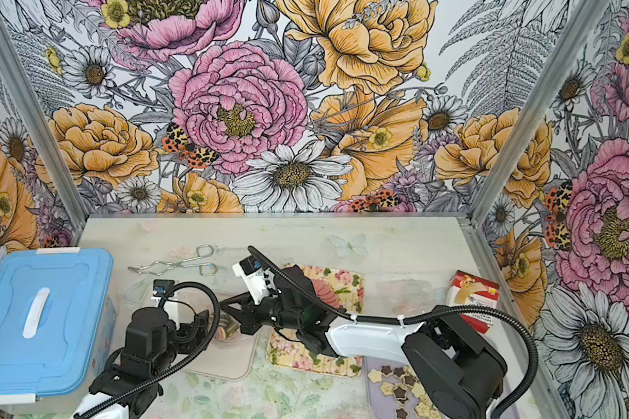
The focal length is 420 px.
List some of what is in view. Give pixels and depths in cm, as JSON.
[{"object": "metal scissors", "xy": [207, 269], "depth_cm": 112.2}, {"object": "blue lidded storage box", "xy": [39, 337], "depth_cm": 78.4}]
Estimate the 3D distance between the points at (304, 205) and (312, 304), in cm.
57.6
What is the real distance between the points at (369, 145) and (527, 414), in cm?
71.9
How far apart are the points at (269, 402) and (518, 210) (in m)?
0.811
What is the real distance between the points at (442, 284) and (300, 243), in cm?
39.0
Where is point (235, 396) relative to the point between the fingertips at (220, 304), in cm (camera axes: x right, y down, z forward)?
3.2, 19.9, 1.2
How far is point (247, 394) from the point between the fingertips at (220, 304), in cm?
20.3
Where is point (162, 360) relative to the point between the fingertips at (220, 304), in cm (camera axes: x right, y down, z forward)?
-7.6, 6.9, -19.0
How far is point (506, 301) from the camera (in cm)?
109.7
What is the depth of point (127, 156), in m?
1.123
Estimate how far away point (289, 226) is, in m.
1.223
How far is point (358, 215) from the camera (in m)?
1.291
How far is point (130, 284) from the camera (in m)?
1.087
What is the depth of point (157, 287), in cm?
72.3
